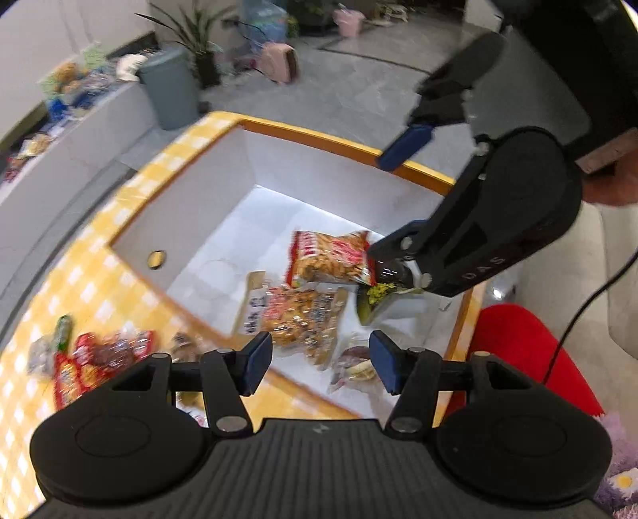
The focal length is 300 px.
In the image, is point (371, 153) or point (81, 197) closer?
point (371, 153)

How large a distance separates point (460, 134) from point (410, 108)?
0.28 meters

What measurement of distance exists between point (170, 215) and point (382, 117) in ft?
3.87

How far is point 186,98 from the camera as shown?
113.1cm

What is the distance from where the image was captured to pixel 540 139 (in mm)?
84

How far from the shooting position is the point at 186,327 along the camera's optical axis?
0.29 metres

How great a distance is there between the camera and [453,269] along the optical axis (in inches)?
4.94

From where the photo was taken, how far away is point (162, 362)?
8.6 centimetres

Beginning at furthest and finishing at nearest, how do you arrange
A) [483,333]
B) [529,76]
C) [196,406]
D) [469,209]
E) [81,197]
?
1. [81,197]
2. [483,333]
3. [196,406]
4. [469,209]
5. [529,76]

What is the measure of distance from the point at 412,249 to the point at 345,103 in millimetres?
1345

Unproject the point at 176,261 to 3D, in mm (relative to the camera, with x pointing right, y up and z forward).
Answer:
(-163, 7, 312)

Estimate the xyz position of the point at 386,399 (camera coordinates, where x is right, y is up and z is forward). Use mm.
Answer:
(61, -122, 249)

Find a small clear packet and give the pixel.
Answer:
[355, 361]

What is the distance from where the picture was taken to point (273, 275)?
32.1cm

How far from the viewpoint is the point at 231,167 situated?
0.33 metres

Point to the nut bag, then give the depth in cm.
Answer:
[295, 315], 27.3 cm

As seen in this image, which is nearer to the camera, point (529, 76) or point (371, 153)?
point (529, 76)

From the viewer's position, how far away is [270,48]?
122.7cm

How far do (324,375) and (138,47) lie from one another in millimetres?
1833
